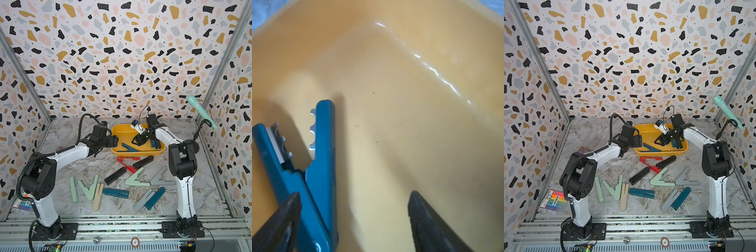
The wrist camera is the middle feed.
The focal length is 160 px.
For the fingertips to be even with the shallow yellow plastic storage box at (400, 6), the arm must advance 5.1 inches.
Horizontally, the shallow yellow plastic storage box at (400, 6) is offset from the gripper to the right.
